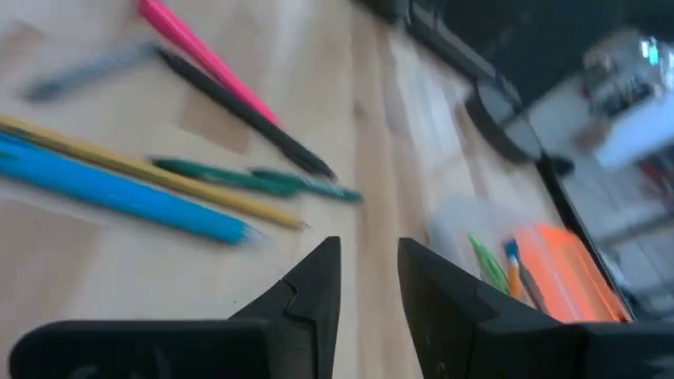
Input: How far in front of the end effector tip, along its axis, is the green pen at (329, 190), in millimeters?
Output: About 133 millimeters along the axis.
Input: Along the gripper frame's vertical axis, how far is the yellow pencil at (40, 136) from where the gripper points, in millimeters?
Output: It's 26 millimeters up.
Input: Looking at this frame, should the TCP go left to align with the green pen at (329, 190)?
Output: yes
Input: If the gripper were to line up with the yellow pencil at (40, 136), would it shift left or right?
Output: I'd say left.
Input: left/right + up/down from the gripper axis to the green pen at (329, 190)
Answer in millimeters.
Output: Move the gripper 17 millimeters to the left and 29 millimeters down.
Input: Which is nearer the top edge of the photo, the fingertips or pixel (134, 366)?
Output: The fingertips are closer to the top edge than pixel (134, 366).
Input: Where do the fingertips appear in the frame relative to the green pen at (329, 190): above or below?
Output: In the frame, the fingertips are below the green pen at (329, 190).
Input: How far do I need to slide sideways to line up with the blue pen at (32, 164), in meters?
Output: 0.135 meters to the left or so.
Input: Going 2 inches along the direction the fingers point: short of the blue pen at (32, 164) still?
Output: no
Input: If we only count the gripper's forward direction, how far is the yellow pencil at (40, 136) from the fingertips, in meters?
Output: Roughly 0.052 meters.
